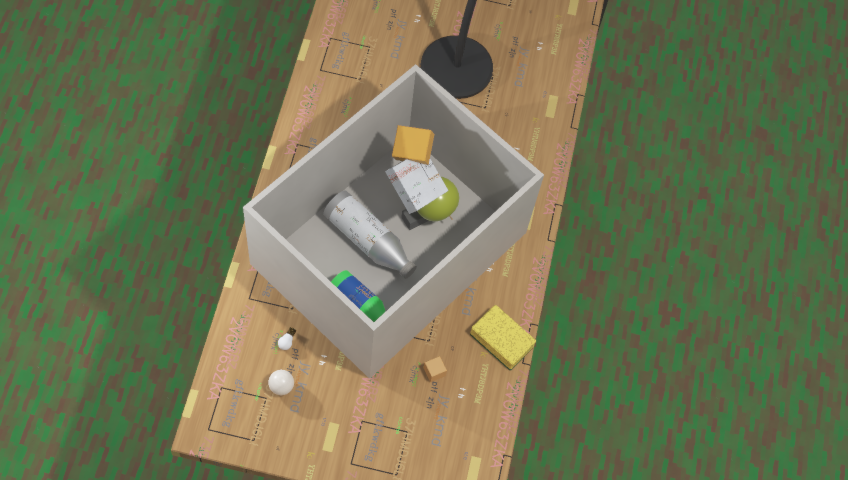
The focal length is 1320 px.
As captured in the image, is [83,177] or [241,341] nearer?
[241,341]

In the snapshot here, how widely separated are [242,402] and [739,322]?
129.5 centimetres

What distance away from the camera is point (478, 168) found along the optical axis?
233.9cm

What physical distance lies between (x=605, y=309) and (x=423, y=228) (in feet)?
2.509

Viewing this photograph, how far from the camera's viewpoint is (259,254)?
2245 millimetres

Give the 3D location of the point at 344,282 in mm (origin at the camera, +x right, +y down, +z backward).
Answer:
(-136, 73, -2260)

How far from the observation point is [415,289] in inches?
82.28

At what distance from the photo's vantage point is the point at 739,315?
3014mm

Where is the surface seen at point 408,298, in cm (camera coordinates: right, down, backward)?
(-2.4, 9.2, -208.2)

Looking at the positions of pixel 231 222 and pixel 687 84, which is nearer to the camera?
pixel 231 222

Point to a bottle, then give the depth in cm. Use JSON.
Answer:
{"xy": [368, 233], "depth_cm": 230.4}

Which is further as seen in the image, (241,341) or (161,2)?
(161,2)

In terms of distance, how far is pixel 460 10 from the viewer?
259.8 centimetres

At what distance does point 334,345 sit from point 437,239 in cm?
27.4

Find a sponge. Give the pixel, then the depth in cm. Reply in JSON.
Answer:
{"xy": [502, 337], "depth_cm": 226.5}

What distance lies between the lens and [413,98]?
234.6 centimetres

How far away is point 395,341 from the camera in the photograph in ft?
7.248

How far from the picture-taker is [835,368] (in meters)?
2.973

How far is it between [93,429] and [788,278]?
1602 millimetres
